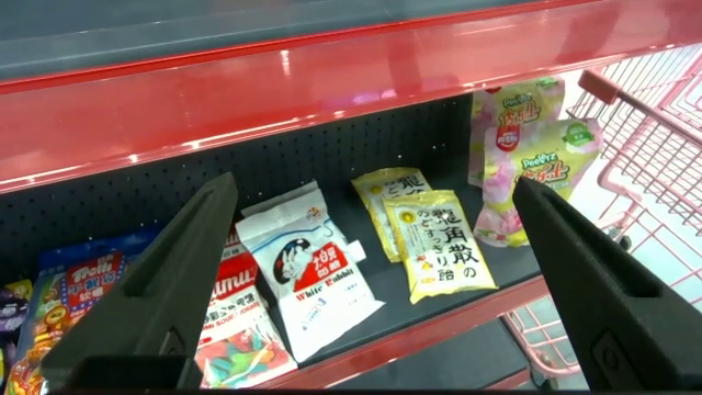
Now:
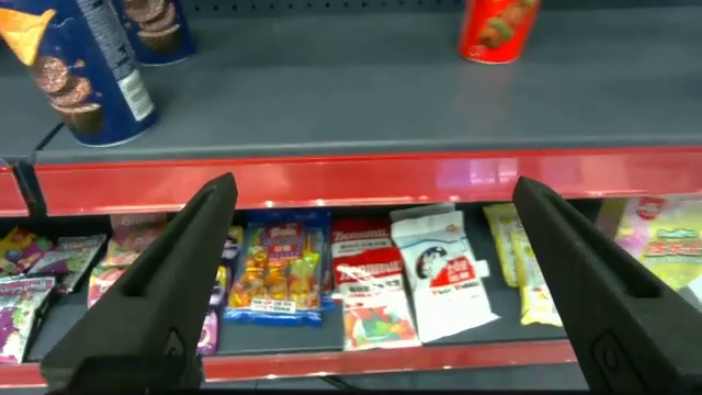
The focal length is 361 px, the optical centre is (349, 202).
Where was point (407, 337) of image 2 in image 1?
[278, 363]
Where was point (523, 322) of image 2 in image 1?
[413, 300]
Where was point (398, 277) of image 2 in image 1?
[251, 289]
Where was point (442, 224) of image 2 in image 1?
[301, 210]
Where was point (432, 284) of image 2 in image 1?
[297, 287]
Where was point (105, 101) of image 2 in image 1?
out of view
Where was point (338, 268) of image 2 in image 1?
hidden
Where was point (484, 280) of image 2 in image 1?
[360, 264]
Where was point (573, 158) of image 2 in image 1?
[331, 46]
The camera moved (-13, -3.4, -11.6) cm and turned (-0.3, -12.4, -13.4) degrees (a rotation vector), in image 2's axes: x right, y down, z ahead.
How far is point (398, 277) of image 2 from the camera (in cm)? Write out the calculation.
Match in image 1: (251, 289)
Lens distortion: small
Corrected for the turn = (251, 289) rotated by (0.3, 12.4, 13.4) degrees = (314, 268)
Shift in x = 314 − 398 = -84 px
Pixels from centre = 314 − 349 = -35 px
Depth = (focal length × move right − pixels from centre × move ahead) ÷ shift = (361 × (-13) − (-35) × (-11.6)) ÷ (-84) = (-4693 − 406) ÷ (-84) = -5099 ÷ (-84) = 60.7 cm
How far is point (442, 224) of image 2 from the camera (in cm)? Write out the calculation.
Match in image 1: (301, 210)
Lens distortion: small
Corrected for the turn = (301, 210) rotated by (0.3, 12.4, 13.4) degrees = (378, 206)
Shift in x = 378 − 442 = -64 px
Pixels from centre = 378 − 349 = 29 px
Depth = (focal length × move right − pixels from centre × move ahead) ÷ shift = (361 × (-13) − 29 × (-11.6)) ÷ (-64) = (-4693 − (-336.4)) ÷ (-64) = -4356.6 ÷ (-64) = 68.1 cm
